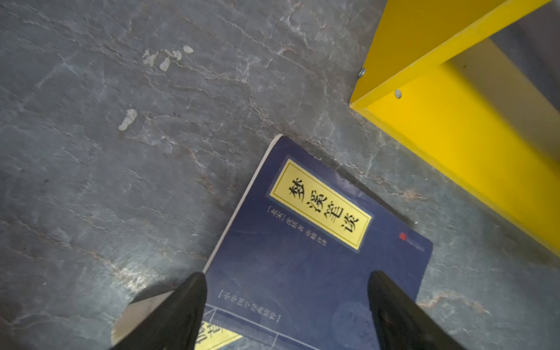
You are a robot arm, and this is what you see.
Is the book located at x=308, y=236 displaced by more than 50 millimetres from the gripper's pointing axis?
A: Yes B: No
B
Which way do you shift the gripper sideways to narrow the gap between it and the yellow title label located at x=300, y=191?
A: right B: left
A
